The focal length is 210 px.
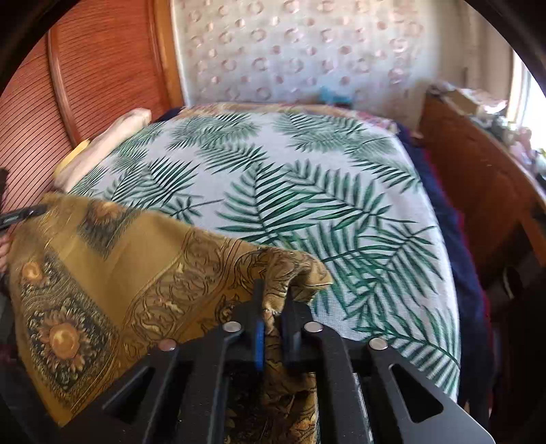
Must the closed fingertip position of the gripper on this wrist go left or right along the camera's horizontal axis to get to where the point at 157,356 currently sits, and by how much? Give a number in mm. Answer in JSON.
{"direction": "left", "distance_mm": 42}

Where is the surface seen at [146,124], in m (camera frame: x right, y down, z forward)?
(-0.301, -0.261, 0.395)

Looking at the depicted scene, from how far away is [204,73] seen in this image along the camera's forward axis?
1621 millimetres

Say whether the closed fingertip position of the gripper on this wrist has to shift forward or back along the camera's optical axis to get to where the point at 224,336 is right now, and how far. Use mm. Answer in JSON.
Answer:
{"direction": "back", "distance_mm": 59}

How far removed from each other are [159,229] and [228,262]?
0.070 meters

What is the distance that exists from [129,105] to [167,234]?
1.145 meters

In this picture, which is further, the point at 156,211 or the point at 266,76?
the point at 266,76

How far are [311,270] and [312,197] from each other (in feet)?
0.352

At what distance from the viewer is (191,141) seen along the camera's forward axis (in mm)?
305

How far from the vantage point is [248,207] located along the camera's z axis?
19.5 centimetres

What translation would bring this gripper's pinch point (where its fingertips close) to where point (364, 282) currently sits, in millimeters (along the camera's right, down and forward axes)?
(66, -1, 11)

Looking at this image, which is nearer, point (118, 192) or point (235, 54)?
point (118, 192)

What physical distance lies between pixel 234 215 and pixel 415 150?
1055mm

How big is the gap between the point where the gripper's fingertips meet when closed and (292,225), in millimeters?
68

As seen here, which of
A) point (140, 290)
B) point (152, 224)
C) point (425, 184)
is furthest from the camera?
point (425, 184)

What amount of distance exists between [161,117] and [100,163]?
39.65 inches

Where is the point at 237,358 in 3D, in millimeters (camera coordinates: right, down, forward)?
(-12, 43, 64)

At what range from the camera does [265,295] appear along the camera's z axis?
98mm

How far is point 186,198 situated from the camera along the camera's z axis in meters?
0.209

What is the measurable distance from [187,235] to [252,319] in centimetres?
9.1

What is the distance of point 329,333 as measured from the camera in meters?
0.073

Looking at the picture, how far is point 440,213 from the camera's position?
0.547 meters

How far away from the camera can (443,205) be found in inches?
22.44

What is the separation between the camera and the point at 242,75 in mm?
1605

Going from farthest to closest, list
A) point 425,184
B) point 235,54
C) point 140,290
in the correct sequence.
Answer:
point 235,54 > point 425,184 > point 140,290

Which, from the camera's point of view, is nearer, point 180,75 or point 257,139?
point 257,139

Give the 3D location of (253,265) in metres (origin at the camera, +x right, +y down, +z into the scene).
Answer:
(-0.011, 0.019, 0.127)
